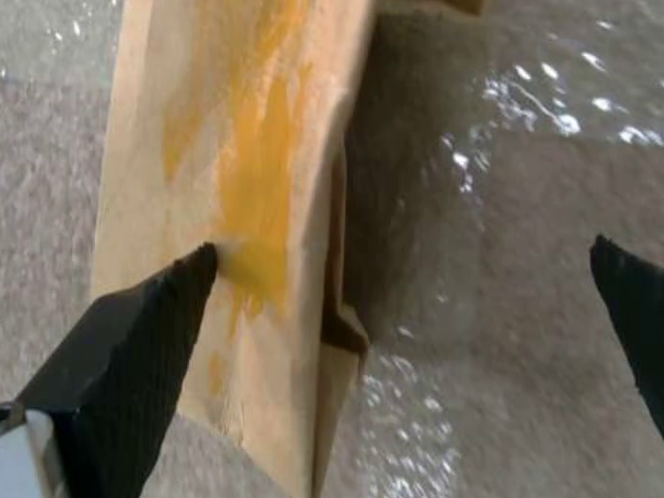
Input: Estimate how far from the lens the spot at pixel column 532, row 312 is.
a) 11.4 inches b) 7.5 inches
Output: b
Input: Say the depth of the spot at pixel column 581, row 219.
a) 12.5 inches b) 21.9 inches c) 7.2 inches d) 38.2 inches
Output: c
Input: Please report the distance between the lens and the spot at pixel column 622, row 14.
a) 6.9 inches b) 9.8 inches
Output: a
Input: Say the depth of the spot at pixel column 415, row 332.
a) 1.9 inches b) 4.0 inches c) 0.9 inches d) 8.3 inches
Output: d
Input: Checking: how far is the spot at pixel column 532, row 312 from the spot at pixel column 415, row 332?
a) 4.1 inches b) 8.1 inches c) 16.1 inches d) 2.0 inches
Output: d
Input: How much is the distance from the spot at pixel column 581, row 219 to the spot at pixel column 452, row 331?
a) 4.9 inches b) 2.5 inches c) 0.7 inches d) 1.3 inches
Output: b
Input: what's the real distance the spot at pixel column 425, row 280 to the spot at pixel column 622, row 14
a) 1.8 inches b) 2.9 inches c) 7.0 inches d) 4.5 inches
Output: d
